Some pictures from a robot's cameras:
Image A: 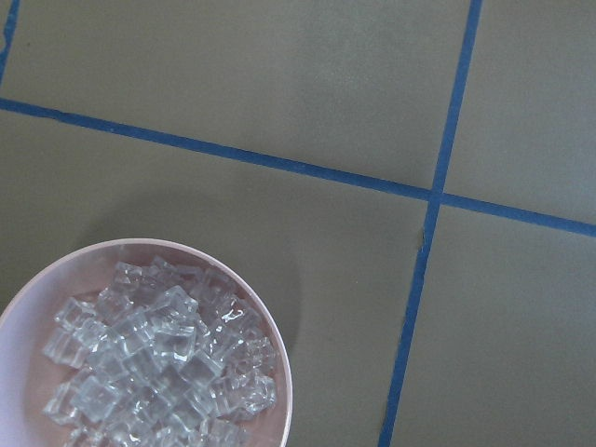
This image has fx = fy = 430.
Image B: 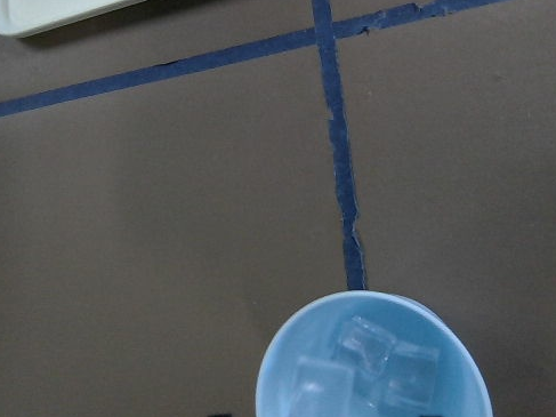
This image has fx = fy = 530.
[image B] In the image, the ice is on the right.
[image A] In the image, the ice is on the left.
